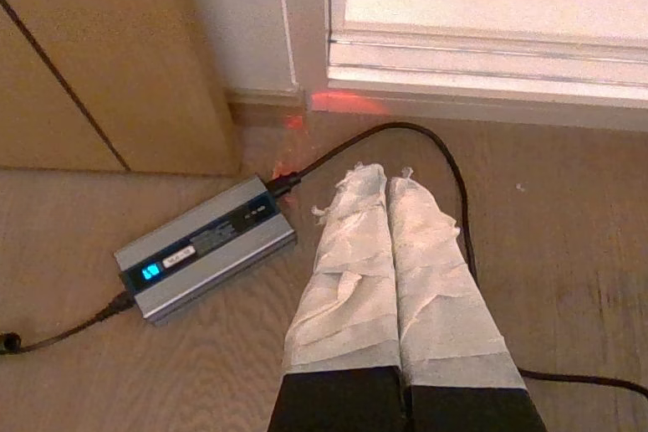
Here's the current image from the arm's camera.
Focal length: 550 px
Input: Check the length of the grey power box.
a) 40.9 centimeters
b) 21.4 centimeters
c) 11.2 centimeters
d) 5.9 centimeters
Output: b
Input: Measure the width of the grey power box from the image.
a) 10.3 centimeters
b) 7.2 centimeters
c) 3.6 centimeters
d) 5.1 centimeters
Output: a
